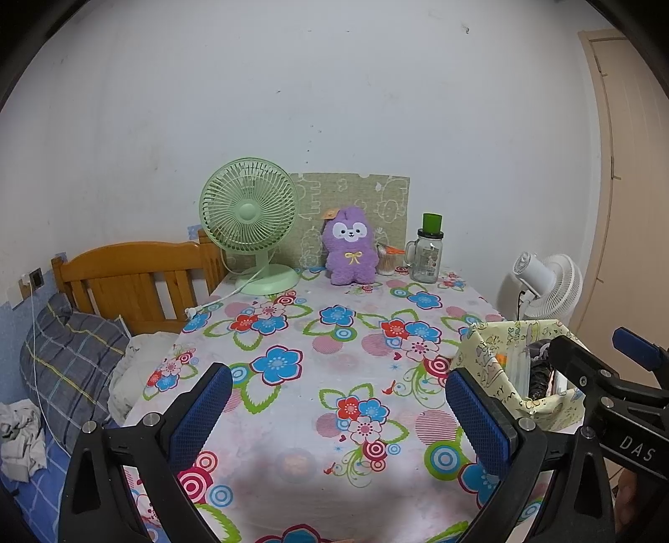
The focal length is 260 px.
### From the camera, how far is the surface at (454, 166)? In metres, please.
0.69m.

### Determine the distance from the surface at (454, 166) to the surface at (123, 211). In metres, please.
1.12m.

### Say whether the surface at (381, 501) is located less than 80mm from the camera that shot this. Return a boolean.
False

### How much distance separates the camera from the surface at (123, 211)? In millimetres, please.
633mm.

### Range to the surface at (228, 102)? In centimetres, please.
55cm.

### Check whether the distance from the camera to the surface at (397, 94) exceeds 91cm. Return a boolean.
False

